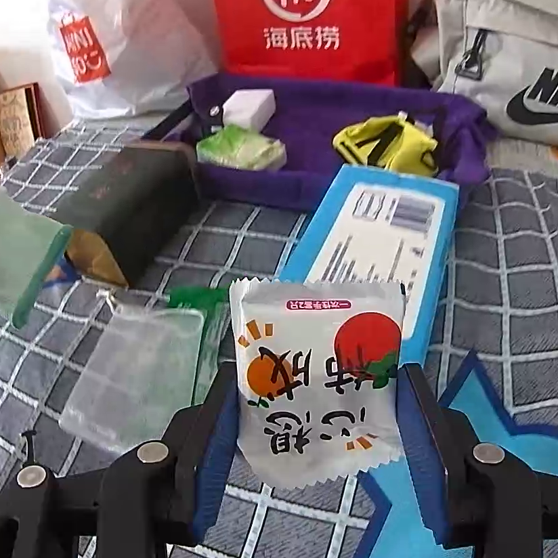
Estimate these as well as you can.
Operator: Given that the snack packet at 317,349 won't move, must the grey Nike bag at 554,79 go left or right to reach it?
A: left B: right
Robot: A
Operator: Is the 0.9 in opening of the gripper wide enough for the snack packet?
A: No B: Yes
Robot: A
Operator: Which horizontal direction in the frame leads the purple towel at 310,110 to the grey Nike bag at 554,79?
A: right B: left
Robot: A
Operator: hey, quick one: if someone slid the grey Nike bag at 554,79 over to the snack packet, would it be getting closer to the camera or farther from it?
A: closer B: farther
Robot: A
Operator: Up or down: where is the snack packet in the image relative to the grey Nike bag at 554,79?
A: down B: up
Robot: A
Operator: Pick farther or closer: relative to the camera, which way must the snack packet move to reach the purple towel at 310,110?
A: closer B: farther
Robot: B
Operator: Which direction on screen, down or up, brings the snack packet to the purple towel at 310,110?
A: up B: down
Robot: A
